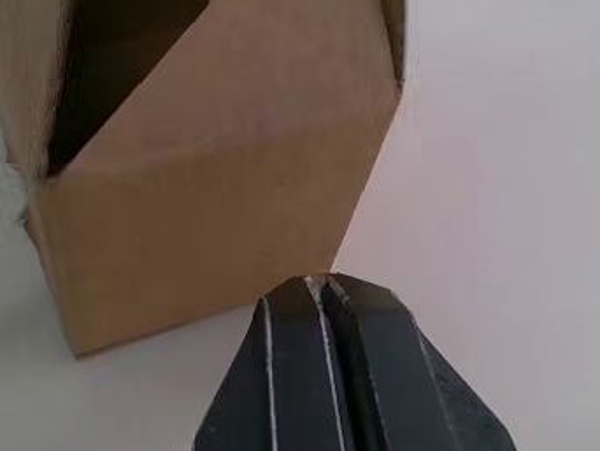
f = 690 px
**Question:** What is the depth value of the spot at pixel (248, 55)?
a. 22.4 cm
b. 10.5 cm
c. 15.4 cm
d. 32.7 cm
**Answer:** b

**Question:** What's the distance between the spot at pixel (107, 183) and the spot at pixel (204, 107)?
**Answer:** 1.9 cm

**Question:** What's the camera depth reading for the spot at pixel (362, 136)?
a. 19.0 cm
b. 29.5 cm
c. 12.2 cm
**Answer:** c

